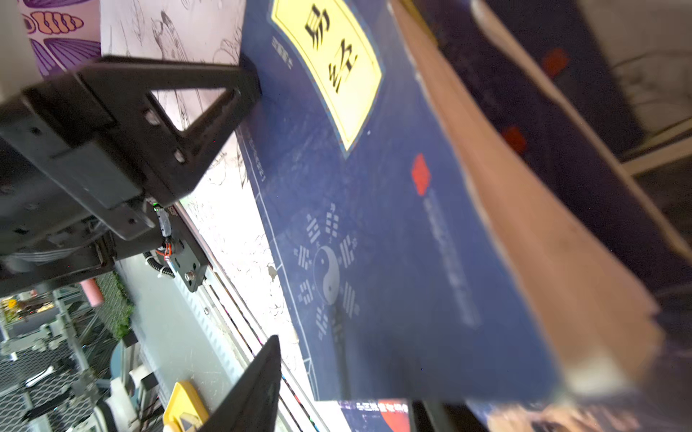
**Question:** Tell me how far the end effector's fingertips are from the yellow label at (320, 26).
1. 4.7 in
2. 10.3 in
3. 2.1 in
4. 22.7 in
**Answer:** 1

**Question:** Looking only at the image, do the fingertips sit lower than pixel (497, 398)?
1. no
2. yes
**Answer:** 1

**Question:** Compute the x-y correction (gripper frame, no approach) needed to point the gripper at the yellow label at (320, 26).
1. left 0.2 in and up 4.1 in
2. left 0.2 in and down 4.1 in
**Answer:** 1

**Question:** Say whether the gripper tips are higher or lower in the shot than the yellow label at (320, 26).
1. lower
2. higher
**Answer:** 1

